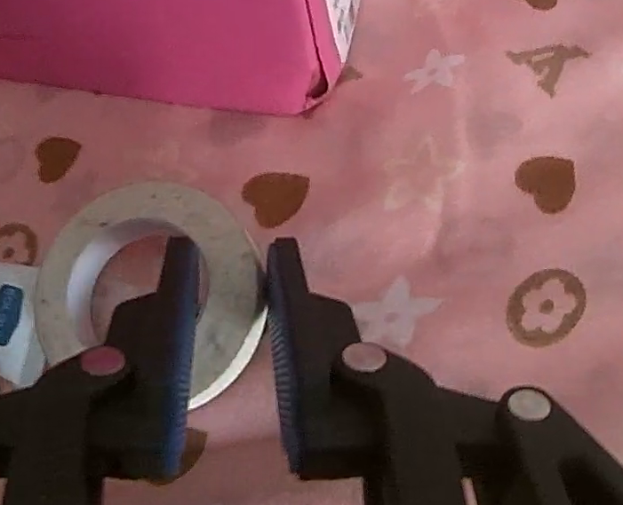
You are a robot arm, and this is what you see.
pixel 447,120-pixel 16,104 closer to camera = pixel 447,120
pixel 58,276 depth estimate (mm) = 129
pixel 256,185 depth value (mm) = 155
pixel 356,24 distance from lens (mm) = 175
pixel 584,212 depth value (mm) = 137
